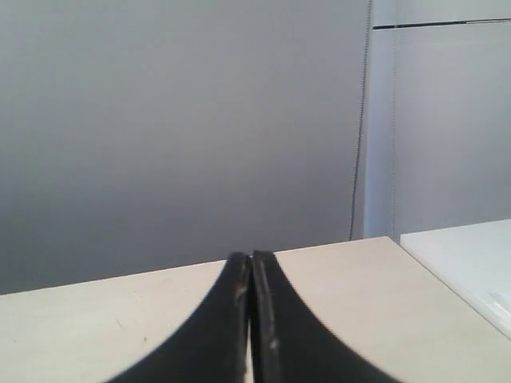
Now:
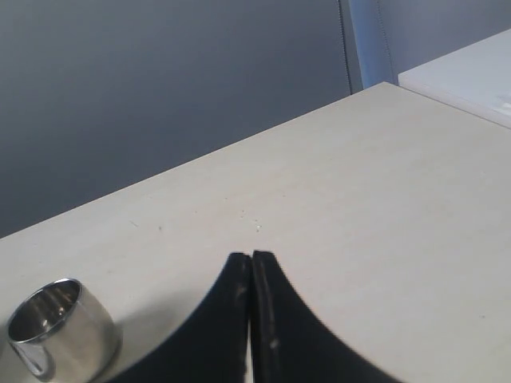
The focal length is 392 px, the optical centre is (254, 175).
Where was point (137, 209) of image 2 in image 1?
[126, 307]
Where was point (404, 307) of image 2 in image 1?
out of view
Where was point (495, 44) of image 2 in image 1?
[492, 230]
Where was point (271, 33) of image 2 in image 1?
[290, 158]
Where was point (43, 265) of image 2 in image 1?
[17, 345]
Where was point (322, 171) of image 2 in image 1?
hidden
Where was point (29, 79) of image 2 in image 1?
[61, 146]
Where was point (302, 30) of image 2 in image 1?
[319, 162]
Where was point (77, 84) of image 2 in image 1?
[102, 161]
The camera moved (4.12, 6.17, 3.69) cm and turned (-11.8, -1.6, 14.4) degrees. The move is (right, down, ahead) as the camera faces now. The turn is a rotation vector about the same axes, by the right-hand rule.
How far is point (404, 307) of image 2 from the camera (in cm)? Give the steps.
Match in image 1: out of view, so can't triangulate
Estimated depth ~ 31.5 cm
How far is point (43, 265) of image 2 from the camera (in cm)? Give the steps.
Match in image 1: (17, 345)
Lens distortion: small
Corrected for the turn = (17, 345) rotated by (11.8, 1.6, -14.4) degrees = (84, 301)
Parallax in x = 84 - 43 = 41 px
Pixels from centre = 84 - 254 = -170 px
Depth = (focal length * move right - pixels from centre * move ahead) / parallax = (392 * 4.12 - (-170) * 3.69) / 41 = (1615.04 - (-627.3)) / 41 = 2242.34 / 41 = 54.7 cm
